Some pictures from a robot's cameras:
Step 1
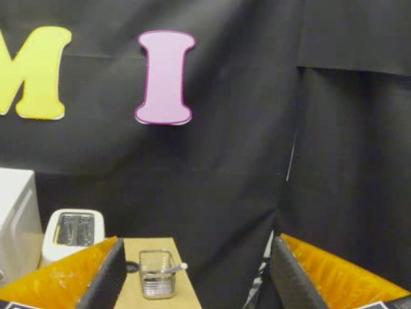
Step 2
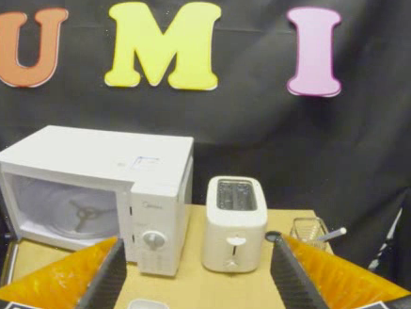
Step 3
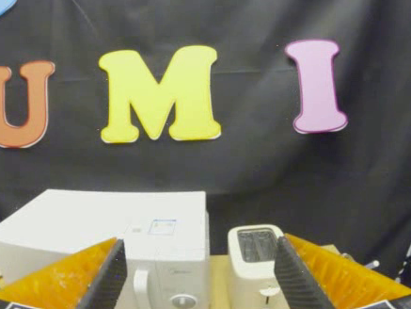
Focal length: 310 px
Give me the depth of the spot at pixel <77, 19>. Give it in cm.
77.9 centimeters
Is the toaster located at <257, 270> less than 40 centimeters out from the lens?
No
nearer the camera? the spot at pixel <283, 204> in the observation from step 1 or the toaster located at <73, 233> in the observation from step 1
The toaster located at <73, 233> in the observation from step 1
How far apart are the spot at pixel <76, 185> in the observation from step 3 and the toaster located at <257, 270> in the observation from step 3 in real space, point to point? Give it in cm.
61.6 centimeters
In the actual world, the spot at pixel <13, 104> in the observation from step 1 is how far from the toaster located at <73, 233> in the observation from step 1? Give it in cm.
49.1 centimeters
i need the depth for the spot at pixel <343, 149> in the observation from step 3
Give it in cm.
87.6 centimeters
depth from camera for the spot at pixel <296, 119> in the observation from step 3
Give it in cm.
86.4 centimeters
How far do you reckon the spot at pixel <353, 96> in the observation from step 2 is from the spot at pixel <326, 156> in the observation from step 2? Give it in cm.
24.0 centimeters
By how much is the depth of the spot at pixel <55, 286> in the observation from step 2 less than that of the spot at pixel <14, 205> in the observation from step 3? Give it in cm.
78.1 centimeters
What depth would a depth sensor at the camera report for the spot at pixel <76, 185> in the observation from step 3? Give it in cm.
86.5 centimeters
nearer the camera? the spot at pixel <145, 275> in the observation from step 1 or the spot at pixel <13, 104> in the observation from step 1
The spot at pixel <145, 275> in the observation from step 1
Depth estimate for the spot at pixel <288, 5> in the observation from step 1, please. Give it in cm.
91.4 centimeters
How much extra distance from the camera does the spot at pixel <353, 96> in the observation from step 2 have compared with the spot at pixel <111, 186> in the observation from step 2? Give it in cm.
34.1 centimeters
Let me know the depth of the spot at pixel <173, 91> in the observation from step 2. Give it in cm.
90.9 centimeters
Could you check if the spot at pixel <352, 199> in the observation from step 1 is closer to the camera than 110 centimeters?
Yes
